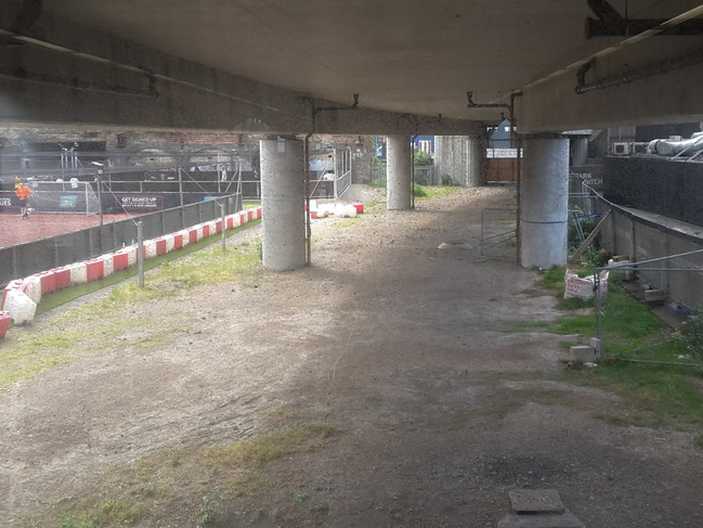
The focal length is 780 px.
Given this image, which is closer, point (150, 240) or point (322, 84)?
point (322, 84)

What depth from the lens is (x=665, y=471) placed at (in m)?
7.23

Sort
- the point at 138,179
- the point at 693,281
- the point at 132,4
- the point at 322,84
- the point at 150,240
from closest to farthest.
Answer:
the point at 132,4 → the point at 693,281 → the point at 322,84 → the point at 150,240 → the point at 138,179

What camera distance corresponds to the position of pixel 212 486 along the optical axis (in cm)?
719

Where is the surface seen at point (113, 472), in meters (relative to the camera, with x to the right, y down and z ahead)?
(-2.28, 1.99, 7.58)

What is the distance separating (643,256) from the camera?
54.7 feet

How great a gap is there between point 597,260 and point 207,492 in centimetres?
1425

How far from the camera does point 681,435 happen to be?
26.5ft

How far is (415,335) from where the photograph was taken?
1302 centimetres

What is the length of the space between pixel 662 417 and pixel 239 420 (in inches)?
187

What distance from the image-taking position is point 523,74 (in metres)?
13.9

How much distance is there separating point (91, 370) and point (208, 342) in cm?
213

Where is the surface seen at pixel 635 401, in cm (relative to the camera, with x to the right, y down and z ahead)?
(336, 163, 915)

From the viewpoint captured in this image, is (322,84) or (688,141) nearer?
(322,84)

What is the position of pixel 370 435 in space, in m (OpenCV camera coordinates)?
(0.21, 1.85, 8.46)

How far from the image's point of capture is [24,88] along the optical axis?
7.56m

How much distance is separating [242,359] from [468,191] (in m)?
37.1

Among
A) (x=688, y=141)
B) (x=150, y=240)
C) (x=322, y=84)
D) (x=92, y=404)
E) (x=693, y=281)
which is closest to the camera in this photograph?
(x=92, y=404)

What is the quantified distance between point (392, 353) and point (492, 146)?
51578mm

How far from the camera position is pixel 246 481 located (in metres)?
7.29

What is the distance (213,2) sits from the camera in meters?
6.92

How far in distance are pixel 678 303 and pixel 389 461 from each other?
775 cm
